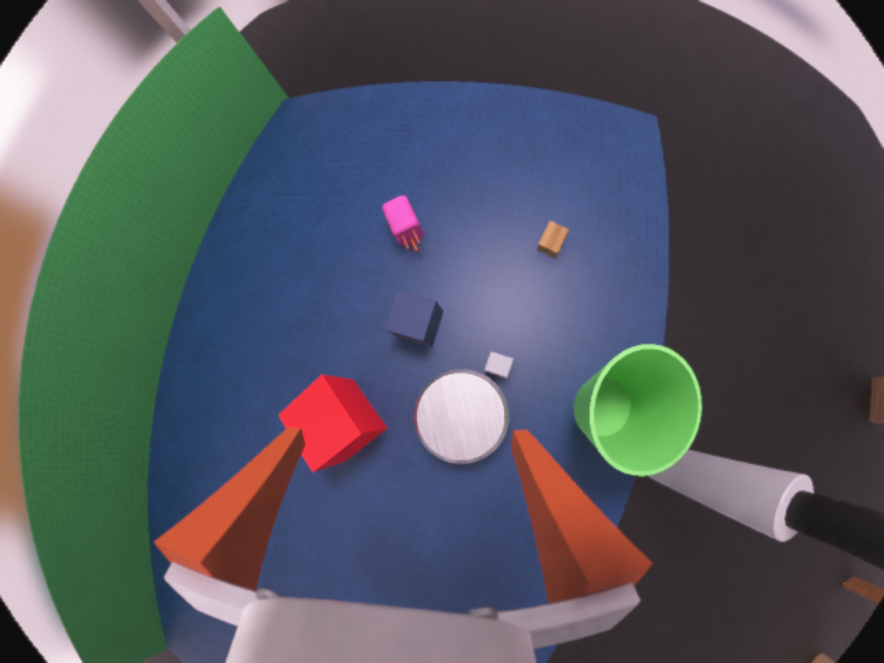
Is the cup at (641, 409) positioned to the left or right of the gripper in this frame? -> right
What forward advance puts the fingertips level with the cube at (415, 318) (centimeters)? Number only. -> 19.0
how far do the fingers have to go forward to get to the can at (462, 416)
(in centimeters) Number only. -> 14.0
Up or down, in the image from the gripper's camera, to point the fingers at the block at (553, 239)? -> up
